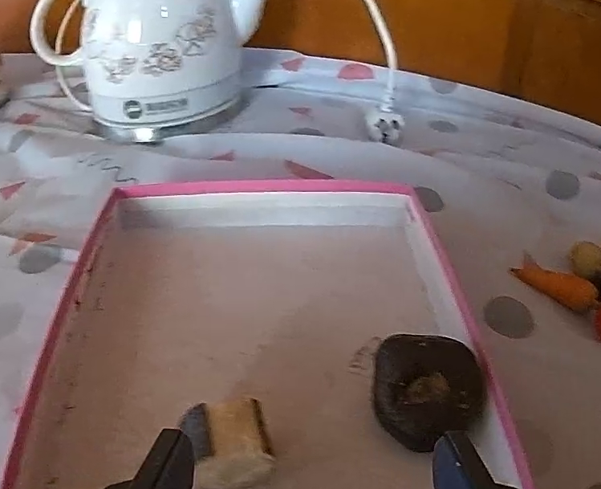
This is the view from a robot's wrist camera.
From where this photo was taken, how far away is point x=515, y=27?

45 cm.

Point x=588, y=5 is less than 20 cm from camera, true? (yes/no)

No.

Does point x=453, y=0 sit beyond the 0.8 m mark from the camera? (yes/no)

No.

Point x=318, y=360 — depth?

22 cm.

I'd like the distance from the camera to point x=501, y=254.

30 cm.

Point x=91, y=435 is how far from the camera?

18 cm.

